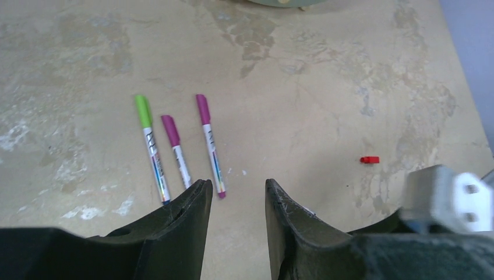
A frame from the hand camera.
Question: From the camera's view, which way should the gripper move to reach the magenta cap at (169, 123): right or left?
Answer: left

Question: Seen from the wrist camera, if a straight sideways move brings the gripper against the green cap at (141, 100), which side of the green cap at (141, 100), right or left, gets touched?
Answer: right

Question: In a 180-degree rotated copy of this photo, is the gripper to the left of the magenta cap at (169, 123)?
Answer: yes

